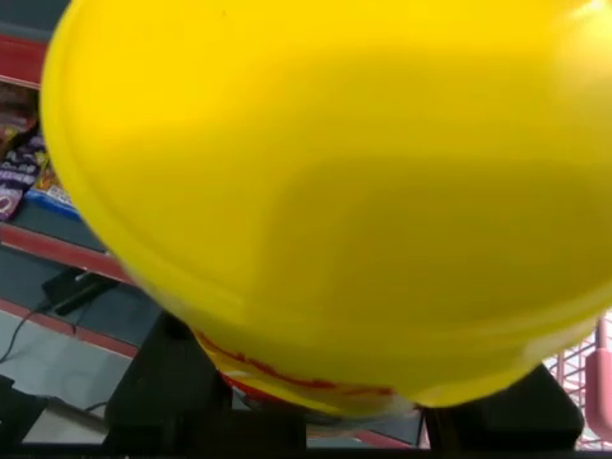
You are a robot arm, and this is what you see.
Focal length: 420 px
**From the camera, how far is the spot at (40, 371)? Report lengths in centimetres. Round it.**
Approximately 107 centimetres.

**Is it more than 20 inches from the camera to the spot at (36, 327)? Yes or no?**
Yes.

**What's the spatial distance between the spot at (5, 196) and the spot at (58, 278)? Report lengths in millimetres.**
Approximately 393 millimetres.

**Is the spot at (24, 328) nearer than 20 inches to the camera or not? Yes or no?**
No.

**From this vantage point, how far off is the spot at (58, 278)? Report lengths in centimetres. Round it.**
Approximately 107 centimetres.

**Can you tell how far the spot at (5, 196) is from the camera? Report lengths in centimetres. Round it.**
Approximately 75 centimetres.

